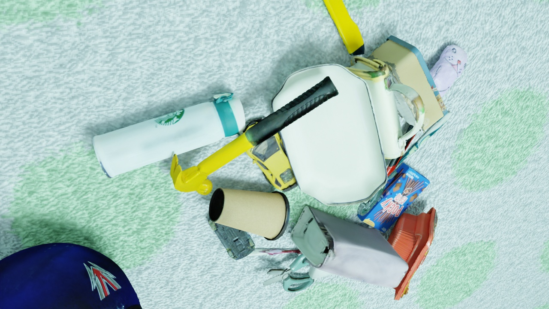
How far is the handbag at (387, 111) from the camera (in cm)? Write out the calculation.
Opposite edges: (359, 56), (401, 156)
True size across the view ≈ 17.6 cm
Size in the image = sqrt((401 - 359)^2 + (156 - 56)^2) = 108 px
Focal length ≈ 390 px
Depth = focal length * true size / size in the image = 390 * 17.6 / 108 = 63.6 cm
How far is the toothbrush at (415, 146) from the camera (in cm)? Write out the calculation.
Opposite edges: (448, 111), (388, 175)
True size across the view ≈ 18.3 cm
Size in the image = sqrt((448 - 388)^2 + (175 - 111)^2) = 88 px
Depth = focal length * true size / size in the image = 390 * 18.3 / 88 = 81.1 cm
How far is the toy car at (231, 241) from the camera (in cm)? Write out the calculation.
Opposite edges: (208, 218), (235, 259)
True size across the view ≈ 9.6 cm
Size in the image = sqrt((235 - 208)^2 + (259 - 218)^2) = 49 px
Depth = focal length * true size / size in the image = 390 * 9.6 / 49 = 76.4 cm
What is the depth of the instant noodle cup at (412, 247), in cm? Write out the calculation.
Opposite edges: (436, 214), (394, 298)
True size across the view ≈ 21.0 cm
Size in the image = sqrt((436 - 394)^2 + (298 - 214)^2) = 94 px
Depth = focal length * true size / size in the image = 390 * 21.0 / 94 = 87.1 cm
